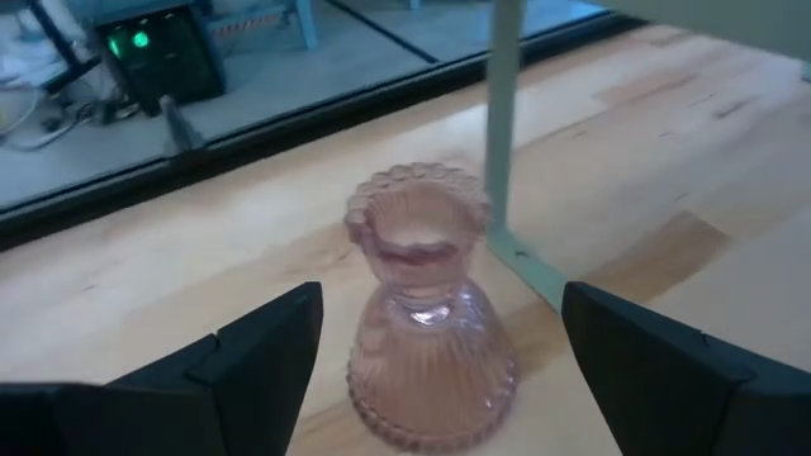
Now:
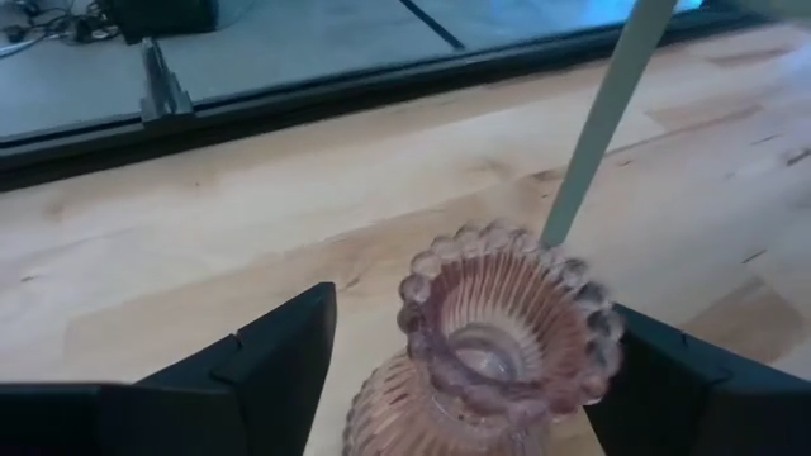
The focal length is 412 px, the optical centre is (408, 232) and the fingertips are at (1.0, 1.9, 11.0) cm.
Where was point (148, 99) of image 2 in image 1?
[170, 141]
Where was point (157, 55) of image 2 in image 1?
[175, 110]
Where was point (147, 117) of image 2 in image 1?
[170, 154]
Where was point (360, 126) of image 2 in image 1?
[343, 140]
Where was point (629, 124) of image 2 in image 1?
[576, 107]
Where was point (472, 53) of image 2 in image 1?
[436, 66]
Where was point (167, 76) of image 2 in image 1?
[184, 123]
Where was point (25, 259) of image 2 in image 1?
[85, 273]
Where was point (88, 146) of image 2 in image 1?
[126, 184]
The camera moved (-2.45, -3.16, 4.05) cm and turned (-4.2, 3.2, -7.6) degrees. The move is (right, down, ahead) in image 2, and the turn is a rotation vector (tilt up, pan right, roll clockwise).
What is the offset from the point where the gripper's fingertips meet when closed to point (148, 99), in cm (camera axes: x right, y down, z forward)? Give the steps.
Same point in image 1: (170, 141)
Lens distortion: small
With the camera's turn undone = (170, 141) rotated by (4.2, -3.2, 7.6) degrees = (150, 71)
Shift in y = 71 - 99 = -28 px
Pixels from centre = 71 - 232 = -161 px
Depth = (focal length · move down - pixels from centre · move ahead) / shift = (412 · (-3.16) - (-161) · 4.05) / (-28) = (-1301.92 - (-652.05)) / (-28) = -649.87 / (-28) = 23.2 cm
Right of the camera ≈ -14.8 cm
Down from the camera ≈ -7.6 cm
From the fingertips = (right, down, depth) - fingertips = (-14.8, -7.6, 23.2) - (1.0, 1.9, 11.0) = (-15.8, -9.5, 12.2) cm
Between the fingers? no
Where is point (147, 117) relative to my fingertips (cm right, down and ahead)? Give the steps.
Same point in image 1: (170, 154)
Lens distortion: small
With the camera's turn undone = (170, 154) rotated by (4.2, -3.2, 7.6) degrees = (148, 85)
Shift in y = 85 - 117 = -32 px
Pixels from centre = 85 - 232 = -147 px
Depth = (focal length · move down - pixels from centre · move ahead) / shift = (412 · (-3.16) - (-147) · 4.05) / (-32) = (-1301.92 - (-595.35)) / (-32) = -706.57 / (-32) = 22.1 cm
Right of the camera ≈ -14.2 cm
Down from the camera ≈ -6.2 cm
From the fingertips = (right, down, depth) - fingertips = (-14.2, -6.2, 22.1) - (1.0, 1.9, 11.0) = (-15.2, -8.1, 11.1) cm
Between the fingers? no
